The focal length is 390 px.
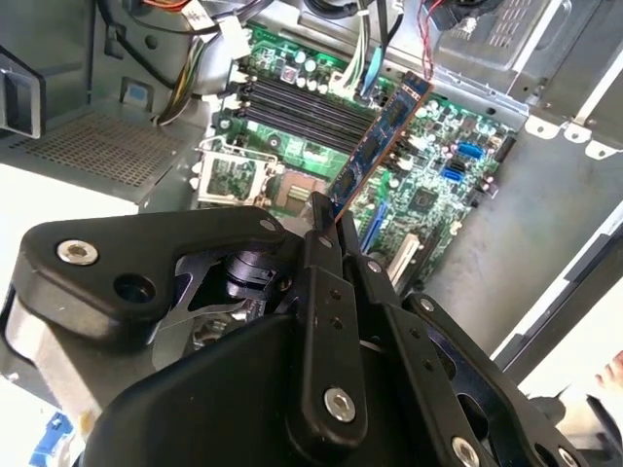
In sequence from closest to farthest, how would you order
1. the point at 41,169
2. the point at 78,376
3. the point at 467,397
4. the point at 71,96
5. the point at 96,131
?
the point at 78,376 → the point at 467,397 → the point at 41,169 → the point at 96,131 → the point at 71,96

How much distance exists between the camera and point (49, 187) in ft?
0.657

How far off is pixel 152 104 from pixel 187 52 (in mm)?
56

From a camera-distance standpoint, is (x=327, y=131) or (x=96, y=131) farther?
(x=327, y=131)

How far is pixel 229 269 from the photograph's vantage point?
11.0 cm

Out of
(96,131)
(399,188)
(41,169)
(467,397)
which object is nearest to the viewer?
(467,397)

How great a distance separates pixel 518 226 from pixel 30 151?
334 mm

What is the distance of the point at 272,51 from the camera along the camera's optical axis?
0.969ft

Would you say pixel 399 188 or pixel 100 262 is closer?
pixel 100 262

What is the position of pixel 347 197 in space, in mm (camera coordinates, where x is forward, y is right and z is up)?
(155, 15, 14)

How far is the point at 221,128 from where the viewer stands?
325 mm

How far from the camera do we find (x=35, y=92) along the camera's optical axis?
0.179 m

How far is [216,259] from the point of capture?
0.099 metres

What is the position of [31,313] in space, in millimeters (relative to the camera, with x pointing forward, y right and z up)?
(68, -50, -14)

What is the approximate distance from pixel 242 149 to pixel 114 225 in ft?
0.815

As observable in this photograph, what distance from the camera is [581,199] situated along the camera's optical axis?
25.0 cm

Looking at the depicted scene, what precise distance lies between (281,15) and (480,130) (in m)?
0.187

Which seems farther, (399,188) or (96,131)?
(399,188)

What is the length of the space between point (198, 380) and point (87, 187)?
0.179 metres

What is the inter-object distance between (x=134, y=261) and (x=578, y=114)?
0.210 meters

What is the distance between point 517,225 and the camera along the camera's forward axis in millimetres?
302

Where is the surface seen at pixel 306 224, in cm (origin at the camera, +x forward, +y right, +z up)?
(13.9, -0.2, 0.3)

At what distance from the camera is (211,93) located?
1.032ft
